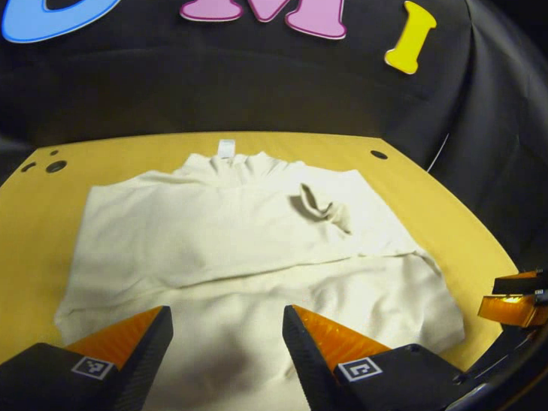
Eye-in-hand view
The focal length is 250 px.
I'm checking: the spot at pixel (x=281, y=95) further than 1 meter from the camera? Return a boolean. false
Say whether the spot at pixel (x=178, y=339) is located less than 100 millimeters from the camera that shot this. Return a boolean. false
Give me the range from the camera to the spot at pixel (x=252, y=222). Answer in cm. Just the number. 32.5
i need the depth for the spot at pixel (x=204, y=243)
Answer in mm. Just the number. 273
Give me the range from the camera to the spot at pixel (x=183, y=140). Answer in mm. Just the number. 553
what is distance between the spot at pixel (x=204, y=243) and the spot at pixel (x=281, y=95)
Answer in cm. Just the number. 47.2
